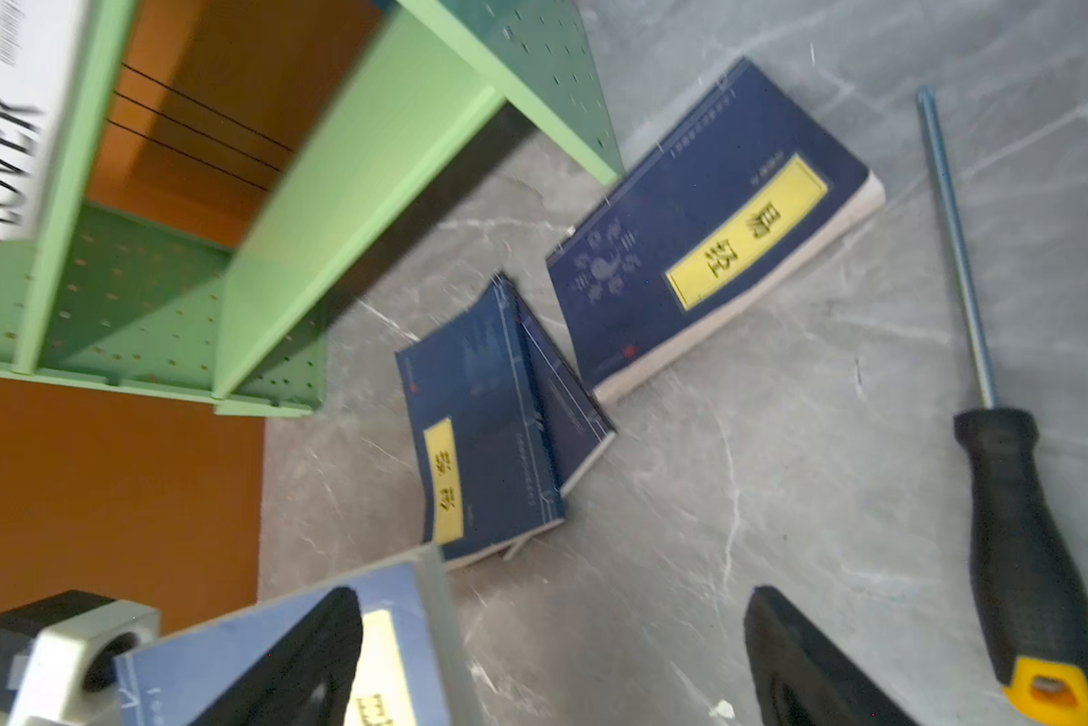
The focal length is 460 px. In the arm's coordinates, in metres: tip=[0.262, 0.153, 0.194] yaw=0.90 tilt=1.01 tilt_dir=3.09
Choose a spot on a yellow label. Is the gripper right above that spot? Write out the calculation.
Yellow label: at (789, 196)
Spot straight below the gripper: (796, 543)
Error right in the picture ~ 0.025 m
Error up in the picture ~ 0.163 m
Picture right, in the arm's axes = (cos(yaw), sin(yaw)) = (cos(0.90), sin(0.90)) = (0.622, 0.783)
Picture up, in the arm's axes = (-sin(yaw), cos(yaw)) = (-0.783, 0.622)
Move = error right * picture right + error up * picture up = 0.025 * (0.622, 0.783) + 0.163 * (-0.783, 0.622) = (-0.112, 0.121) m
Goal = tip + move = (0.262, 0.153) + (-0.112, 0.121) = (0.150, 0.274) m
Length of the move = sqrt((-0.112)**2 + 0.121**2) = 0.165 m
Lined up (within 0.02 m)? 0.165 >= 0.02, so no
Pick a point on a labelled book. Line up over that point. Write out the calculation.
Labelled book: at (7, 4)
Spot straight below the gripper: (796, 543)
Error right in the picture ~ -0.183 m
Error up in the picture ~ 0.200 m
Picture right, in the arm's axes = (cos(yaw), sin(yaw)) = (cos(0.90), sin(0.90)) = (0.622, 0.783)
Picture up, in the arm's axes = (-sin(yaw), cos(yaw)) = (-0.783, 0.622)
Move = error right * picture right + error up * picture up = -0.183 * (0.622, 0.783) + 0.200 * (-0.783, 0.622) = (-0.270, -0.019) m
Goal = tip + move = (0.262, 0.153) + (-0.270, -0.019) = (-0.008, 0.134) m
Length of the move = sqrt((-0.270)**2 + (-0.019)**2) = 0.271 m
Lined up already (within 0.02 m)? 0.271 >= 0.02, so no
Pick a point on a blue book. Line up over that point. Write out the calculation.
Blue book: at (468, 386)
Spot straight below the gripper: (796, 543)
Error right in the picture ~ -0.230 m
Error up in the picture ~ 0.105 m
Picture right, in the arm's axes = (cos(yaw), sin(yaw)) = (cos(0.90), sin(0.90)) = (0.622, 0.783)
Picture up, in the arm's axes = (-sin(yaw), cos(yaw)) = (-0.783, 0.622)
Move = error right * picture right + error up * picture up = -0.230 * (0.622, 0.783) + 0.105 * (-0.783, 0.622) = (-0.225, -0.115) m
Goal = tip + move = (0.262, 0.153) + (-0.225, -0.115) = (0.037, 0.038) m
Length of the move = sqrt((-0.225)**2 + (-0.115)**2) = 0.253 m
Lined up already (within 0.02 m)? 0.253 >= 0.02, so no
